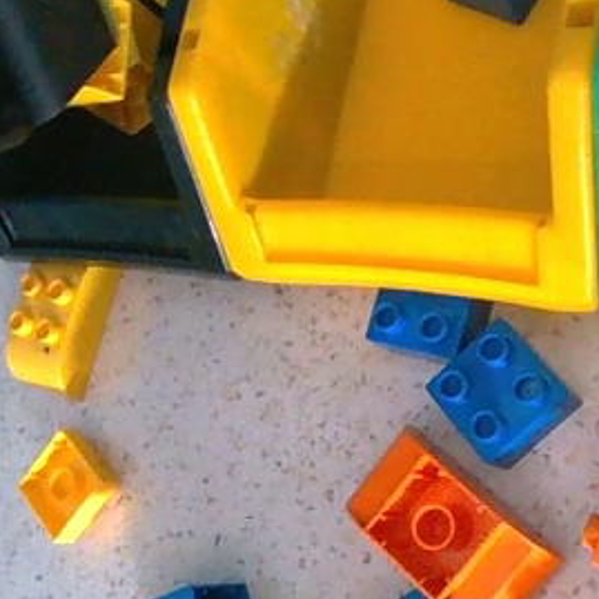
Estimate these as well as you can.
Q1. Using clock directions with 12 straight ahead, is the blue lego @ (497,390) nearer 3 o'clock or 9 o'clock for someone behind the camera facing the same way?
A1. 3 o'clock

Q2. If you cut the photo in half but wanted to keep the blue lego @ (497,390), which half would you throw away, left or right?
A2. left

